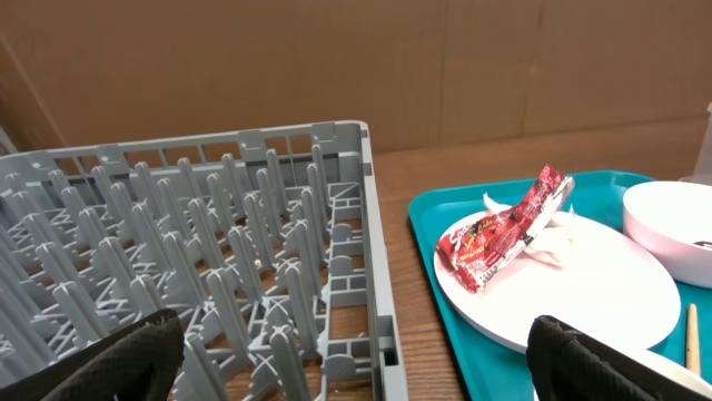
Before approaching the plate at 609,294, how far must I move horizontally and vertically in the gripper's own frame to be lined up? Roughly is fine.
Move 8 in right and 5 in down.
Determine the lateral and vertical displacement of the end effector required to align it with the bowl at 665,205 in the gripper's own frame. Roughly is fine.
Go 12 in right and 3 in down.
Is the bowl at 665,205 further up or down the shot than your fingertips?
In the shot, the bowl at 665,205 appears further up.
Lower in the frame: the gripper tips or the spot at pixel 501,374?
In the frame, the spot at pixel 501,374 appears lower than the gripper tips.
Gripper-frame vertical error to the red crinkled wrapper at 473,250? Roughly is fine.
Shift 4 in down.
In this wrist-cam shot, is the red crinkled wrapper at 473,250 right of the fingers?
Yep.
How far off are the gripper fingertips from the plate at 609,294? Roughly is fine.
roughly 12 in
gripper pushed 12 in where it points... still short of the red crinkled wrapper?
Nope.
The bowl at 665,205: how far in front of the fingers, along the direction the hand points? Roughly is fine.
I'd say 10 in.
